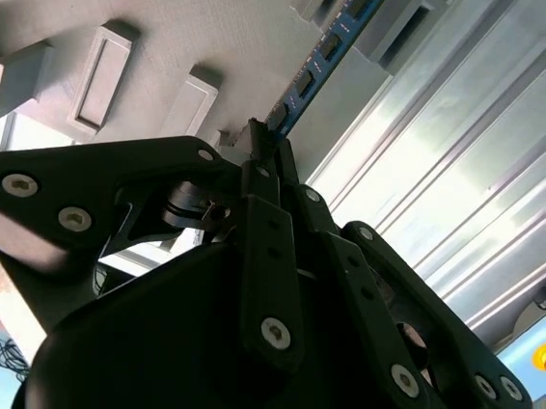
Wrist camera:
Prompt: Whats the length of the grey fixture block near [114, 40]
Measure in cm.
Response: I'd guess 6 cm.

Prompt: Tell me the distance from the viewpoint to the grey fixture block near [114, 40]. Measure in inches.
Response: Maybe 7 in.

